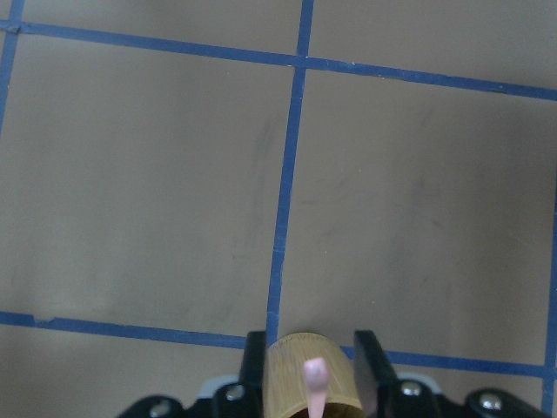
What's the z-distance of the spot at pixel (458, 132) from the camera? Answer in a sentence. Measured from the camera, the spot at pixel (458, 132) is 34.4 centimetres away.
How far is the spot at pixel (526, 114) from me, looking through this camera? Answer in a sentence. The spot at pixel (526, 114) has a depth from the camera of 34.7 centimetres.
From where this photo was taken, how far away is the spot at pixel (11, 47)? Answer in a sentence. Judging by eye, the spot at pixel (11, 47) is 33.2 centimetres from the camera.
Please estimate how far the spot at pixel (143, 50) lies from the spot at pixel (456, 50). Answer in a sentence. The direct distance between the spot at pixel (143, 50) and the spot at pixel (456, 50) works out to 26.6 centimetres.
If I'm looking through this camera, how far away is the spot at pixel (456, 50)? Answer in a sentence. In camera coordinates, the spot at pixel (456, 50) has a depth of 34.8 centimetres.
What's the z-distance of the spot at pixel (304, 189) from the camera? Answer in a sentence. The camera is separated from the spot at pixel (304, 189) by 33.6 centimetres.
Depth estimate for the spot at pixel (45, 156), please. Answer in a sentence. The estimated depth of the spot at pixel (45, 156) from the camera is 32.8 centimetres.
